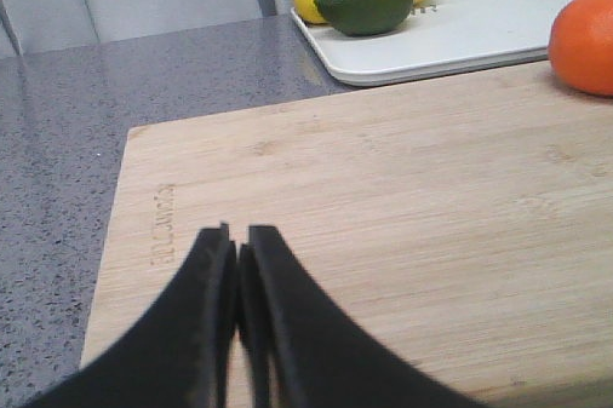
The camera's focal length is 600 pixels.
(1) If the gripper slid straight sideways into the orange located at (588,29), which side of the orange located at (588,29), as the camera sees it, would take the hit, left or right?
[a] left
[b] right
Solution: a
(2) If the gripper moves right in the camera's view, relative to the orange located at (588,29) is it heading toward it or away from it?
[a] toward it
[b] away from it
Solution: a
